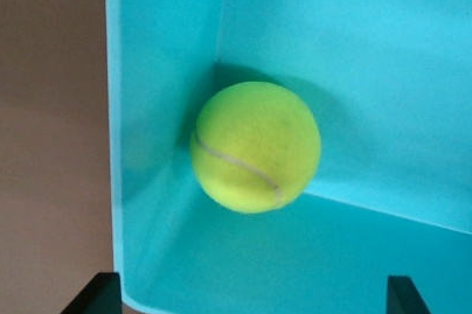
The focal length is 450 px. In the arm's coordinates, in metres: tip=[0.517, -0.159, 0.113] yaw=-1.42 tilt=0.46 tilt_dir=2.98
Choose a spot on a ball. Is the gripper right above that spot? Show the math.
Ball: at (255, 145)
Where the gripper would land: (281, 185)
Offset right in the picture ≈ -0.012 m
Offset up in the picture ≈ 0.020 m
Picture right, in the arm's axes = (cos(yaw), sin(yaw)) = (cos(-1.42), sin(-1.42)) = (0.150, -0.989)
Picture up, in the arm's axes = (-sin(yaw), cos(yaw)) = (0.989, 0.150)
Move = offset right × picture right + offset up × picture up = -0.012 × (0.150, -0.989) + 0.020 × (0.989, 0.150) = (0.018, 0.015) m
New position = tip + move = (0.517, -0.159) + (0.018, 0.015) = (0.535, -0.144) m
Distance to move = √(0.018² + 0.015²) = 0.023 m
Lined up (within 0.02 m)? 0.023 ≥ 0.02, so no
